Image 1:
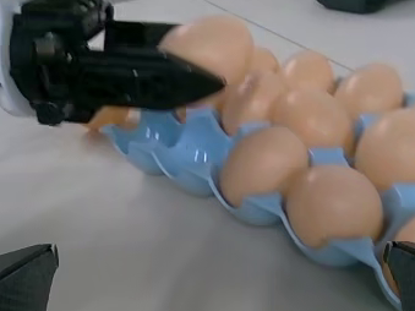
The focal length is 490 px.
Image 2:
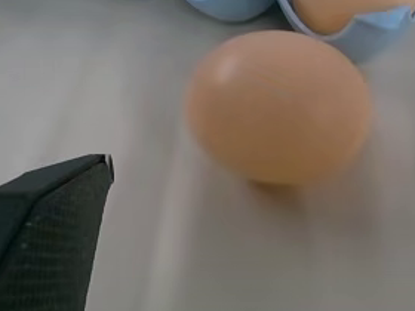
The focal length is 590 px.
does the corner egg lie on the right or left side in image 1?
Right.

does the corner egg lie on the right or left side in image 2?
Right.

